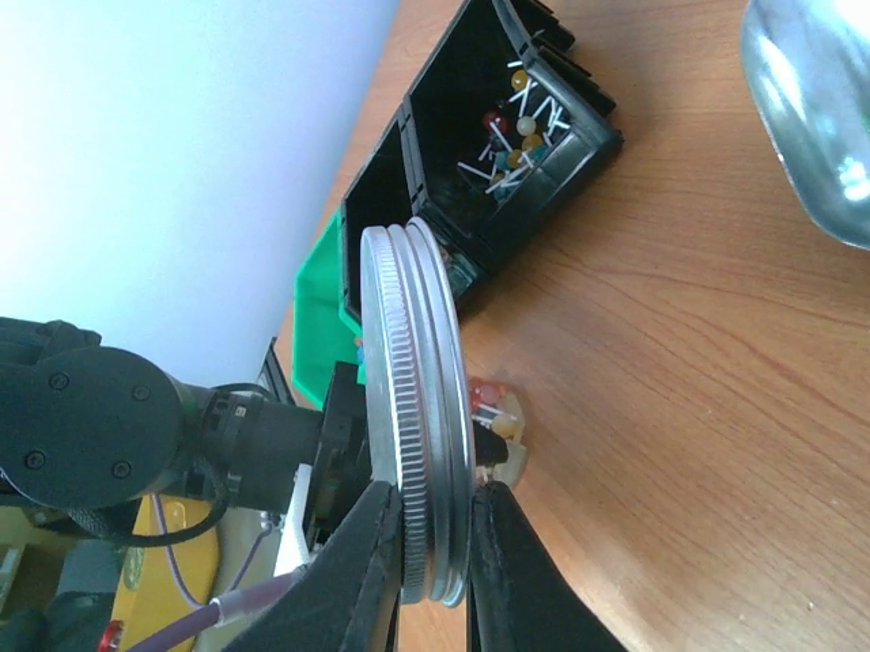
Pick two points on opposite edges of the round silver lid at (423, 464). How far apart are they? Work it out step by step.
True span ≈ 7.0 cm
Opposite edges: (400, 227), (437, 599)
Span in pixels = √((437 - 400)² + (599 - 227)²) = 374 px
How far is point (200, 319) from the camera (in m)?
0.892
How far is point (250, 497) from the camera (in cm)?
26.1
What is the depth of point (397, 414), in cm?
8.6
